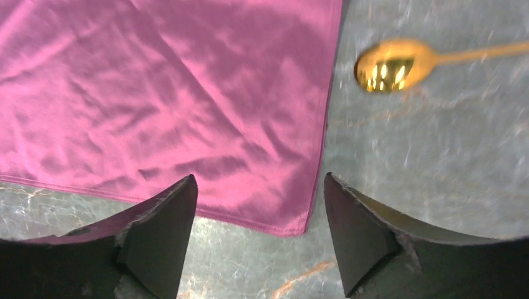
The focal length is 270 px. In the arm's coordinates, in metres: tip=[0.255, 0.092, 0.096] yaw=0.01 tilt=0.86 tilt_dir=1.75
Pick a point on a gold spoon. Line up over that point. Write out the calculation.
Gold spoon: at (395, 65)
Spot straight below the gripper: (281, 165)
Offset right in the image ≈ 0.090 m
Offset up in the image ≈ 0.080 m
Image right, in the arm's axes = (cos(yaw), sin(yaw)) = (cos(0.01), sin(0.01)) = (1.000, 0.010)
Image up, in the arm's axes = (-sin(yaw), cos(yaw)) = (-0.010, 1.000)
Move = offset right * image right + offset up * image up = 0.090 * (1.000, 0.010) + 0.080 * (-0.010, 1.000) = (0.089, 0.081) m
New position = tip + move = (0.255, 0.092) + (0.089, 0.081) = (0.344, 0.173) m
Distance to move = sqrt(0.089^2 + 0.081^2) = 0.120 m
Lined up before moving (within 0.02 m)? 0.120 >= 0.02, so no
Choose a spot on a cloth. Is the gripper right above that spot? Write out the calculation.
Cloth: at (160, 90)
Spot straight below the gripper: (281, 165)
Offset right in the image ≈ -0.112 m
Offset up in the image ≈ 0.068 m
Image right, in the arm's axes = (cos(yaw), sin(yaw)) = (cos(0.01), sin(0.01)) = (1.000, 0.010)
Image up, in the arm's axes = (-sin(yaw), cos(yaw)) = (-0.010, 1.000)
Move = offset right * image right + offset up * image up = -0.112 * (1.000, 0.010) + 0.068 * (-0.010, 1.000) = (-0.113, 0.067) m
New position = tip + move = (0.255, 0.092) + (-0.113, 0.067) = (0.142, 0.159) m
Distance to move = sqrt((-0.113)^2 + 0.067^2) = 0.131 m
Lined up (within 0.02 m)? 0.131 >= 0.02, so no
